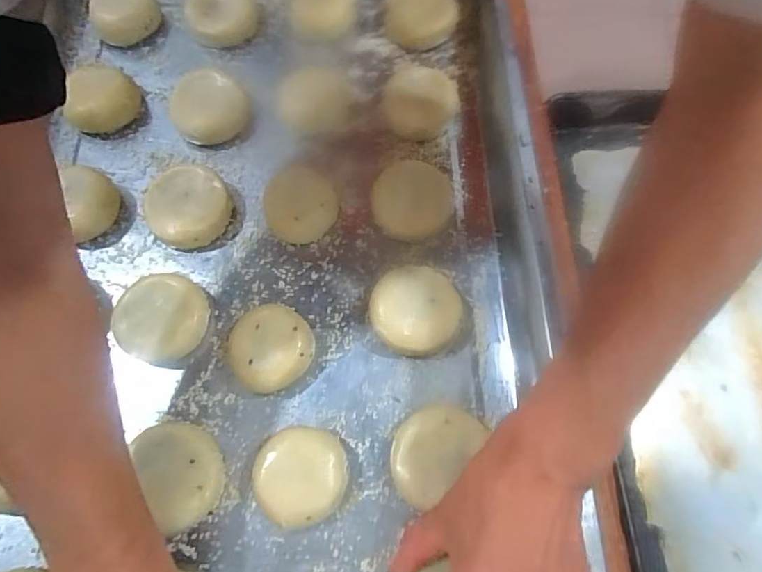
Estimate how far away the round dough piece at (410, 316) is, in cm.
34.5
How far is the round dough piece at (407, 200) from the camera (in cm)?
37.8
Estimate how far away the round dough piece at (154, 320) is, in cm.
33.6
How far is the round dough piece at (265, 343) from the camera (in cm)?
33.1
